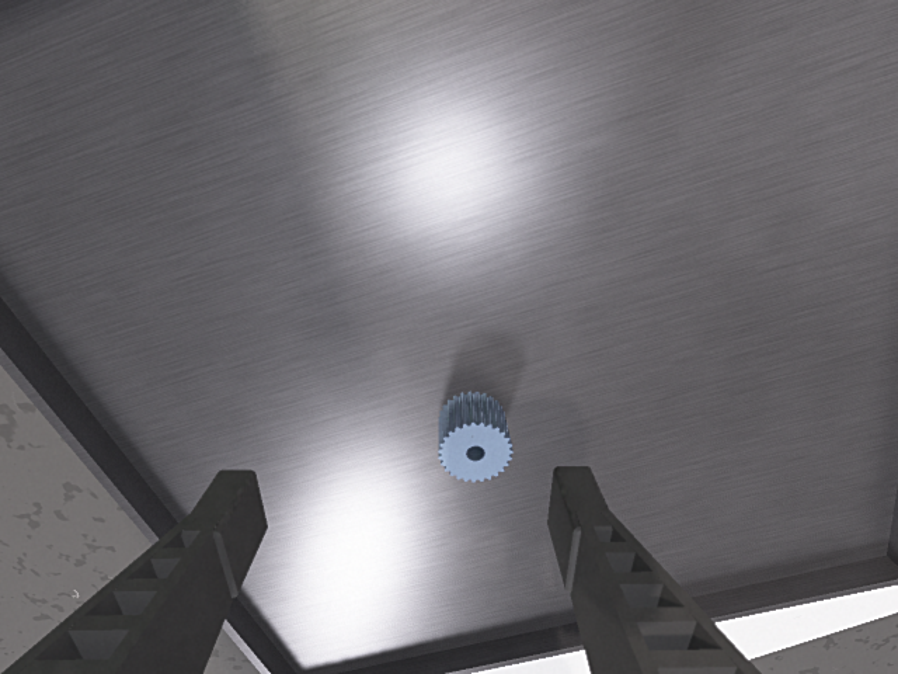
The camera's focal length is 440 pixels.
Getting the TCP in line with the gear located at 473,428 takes 2 centimetres to the right and 0 centimetres up.
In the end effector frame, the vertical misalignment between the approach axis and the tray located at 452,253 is 5 centimetres up.
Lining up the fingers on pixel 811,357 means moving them 14 centimetres to the right and 2 centimetres up.
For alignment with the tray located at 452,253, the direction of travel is right.
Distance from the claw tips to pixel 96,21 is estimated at 14 centimetres.
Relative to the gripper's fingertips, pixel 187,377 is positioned 8 centimetres to the left, 1 centimetre up and 5 centimetres forward.
